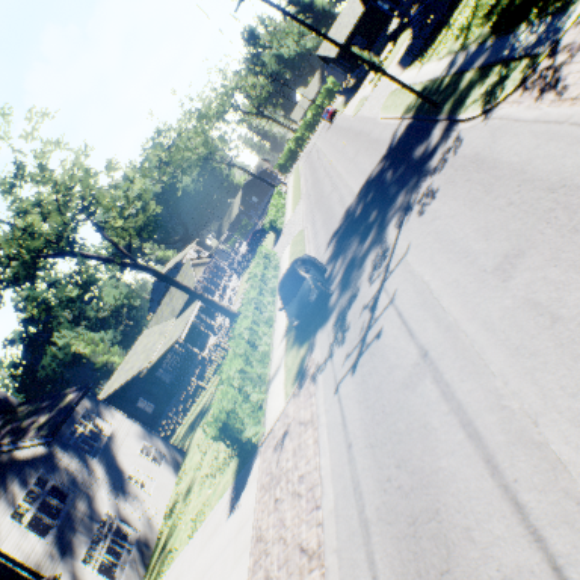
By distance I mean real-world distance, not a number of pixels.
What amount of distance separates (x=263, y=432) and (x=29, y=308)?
2613cm

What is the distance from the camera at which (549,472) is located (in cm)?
655

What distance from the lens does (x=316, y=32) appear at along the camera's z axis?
18.7m

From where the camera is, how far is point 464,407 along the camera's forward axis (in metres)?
8.58

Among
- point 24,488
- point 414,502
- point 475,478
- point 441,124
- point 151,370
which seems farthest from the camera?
point 151,370

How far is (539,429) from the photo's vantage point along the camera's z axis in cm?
700

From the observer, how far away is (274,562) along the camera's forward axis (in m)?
11.6

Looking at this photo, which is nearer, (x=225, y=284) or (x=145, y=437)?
(x=145, y=437)

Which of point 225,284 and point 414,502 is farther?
point 225,284

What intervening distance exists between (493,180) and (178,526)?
1822 cm

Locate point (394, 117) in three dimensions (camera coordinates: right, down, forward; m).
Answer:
(5.64, -9.63, 26.61)

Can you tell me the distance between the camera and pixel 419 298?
1220cm

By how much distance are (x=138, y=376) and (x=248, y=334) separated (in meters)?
22.1

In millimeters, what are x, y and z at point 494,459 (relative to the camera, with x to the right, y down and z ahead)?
(2731, 2260, 7417)

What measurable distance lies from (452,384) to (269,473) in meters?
7.57

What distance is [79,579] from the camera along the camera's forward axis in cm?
2002

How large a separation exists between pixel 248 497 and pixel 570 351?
11.1 meters

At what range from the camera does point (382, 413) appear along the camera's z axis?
35.6 ft

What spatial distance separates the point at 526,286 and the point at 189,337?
44615 mm

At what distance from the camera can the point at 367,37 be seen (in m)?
57.5

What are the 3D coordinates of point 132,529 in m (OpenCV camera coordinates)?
(-7.60, 11.14, 23.51)

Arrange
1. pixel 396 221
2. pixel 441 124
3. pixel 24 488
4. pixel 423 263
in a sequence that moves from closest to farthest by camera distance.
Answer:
pixel 423 263
pixel 396 221
pixel 441 124
pixel 24 488

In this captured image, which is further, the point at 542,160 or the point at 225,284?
the point at 225,284
